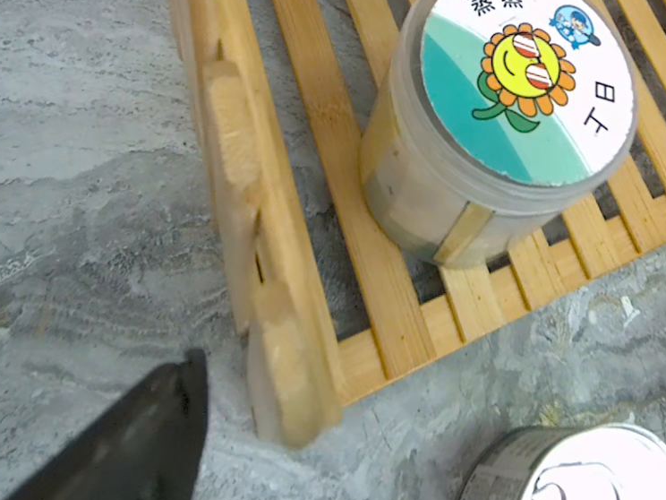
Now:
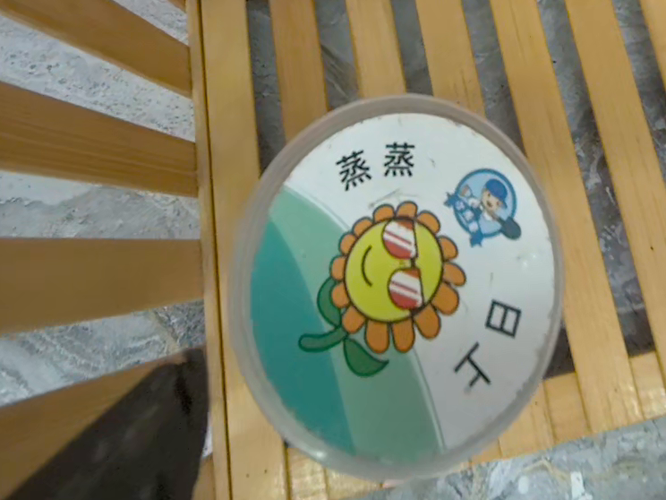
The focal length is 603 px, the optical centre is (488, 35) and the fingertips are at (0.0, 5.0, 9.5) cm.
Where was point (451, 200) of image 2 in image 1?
[553, 22]
